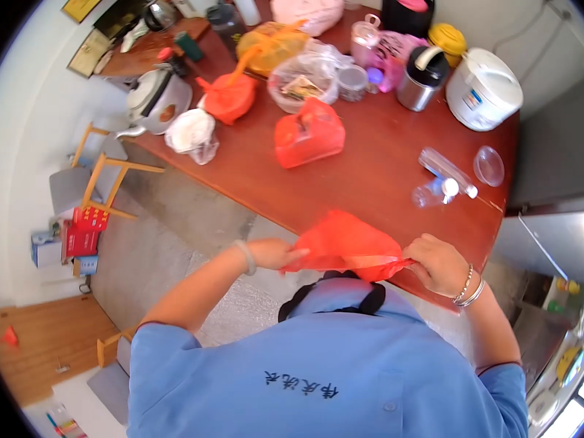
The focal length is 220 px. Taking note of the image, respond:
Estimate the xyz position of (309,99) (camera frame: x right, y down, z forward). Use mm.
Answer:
(37, -282, 474)

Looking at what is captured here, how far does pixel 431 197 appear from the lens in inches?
20.71

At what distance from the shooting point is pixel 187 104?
0.687 meters

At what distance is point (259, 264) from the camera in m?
0.378

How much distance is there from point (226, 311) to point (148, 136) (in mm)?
1217

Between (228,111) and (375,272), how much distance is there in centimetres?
57.4

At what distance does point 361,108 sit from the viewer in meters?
0.578

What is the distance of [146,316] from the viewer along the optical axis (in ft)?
0.882

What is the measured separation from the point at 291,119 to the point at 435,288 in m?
0.472

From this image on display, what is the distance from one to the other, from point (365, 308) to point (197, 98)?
0.803m

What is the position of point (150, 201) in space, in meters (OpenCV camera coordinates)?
(-1.207, -0.147, 1.618)

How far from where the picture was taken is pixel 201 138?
60.4cm

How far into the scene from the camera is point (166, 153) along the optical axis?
0.756 metres

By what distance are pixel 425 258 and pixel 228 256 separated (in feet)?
0.984

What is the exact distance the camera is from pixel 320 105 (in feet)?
1.538

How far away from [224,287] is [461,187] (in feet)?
2.112

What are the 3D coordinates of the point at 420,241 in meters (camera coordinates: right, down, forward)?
(0.195, 0.034, 0.300)

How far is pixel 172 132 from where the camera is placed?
2.009 feet
